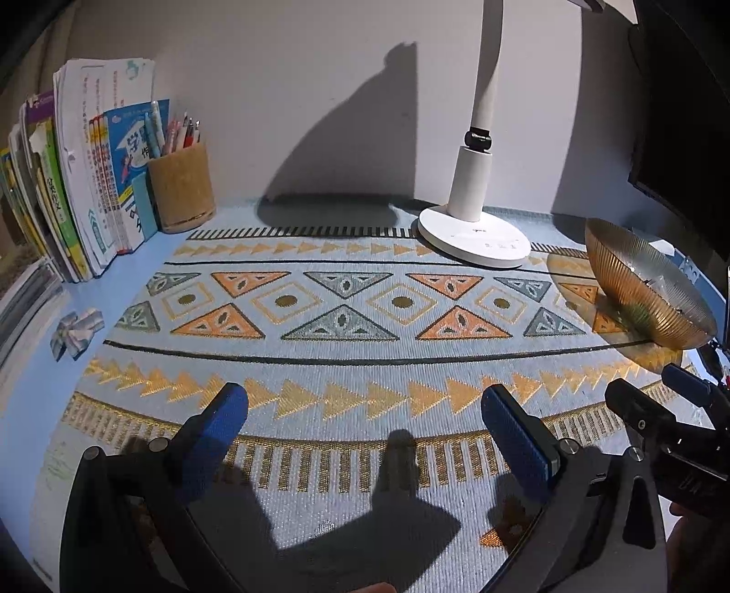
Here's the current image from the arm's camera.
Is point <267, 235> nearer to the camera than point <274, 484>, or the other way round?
The closer one is point <274, 484>.

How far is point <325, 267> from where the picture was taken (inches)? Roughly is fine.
About 11 inches from the camera.

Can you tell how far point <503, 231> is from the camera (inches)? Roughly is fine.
Estimated at 13 inches.

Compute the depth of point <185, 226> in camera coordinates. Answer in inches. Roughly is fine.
I'd estimate 13 inches.

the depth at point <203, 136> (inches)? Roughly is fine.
Somewhere near 13 inches.

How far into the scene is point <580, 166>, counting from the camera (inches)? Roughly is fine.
Roughly 14 inches from the viewpoint.

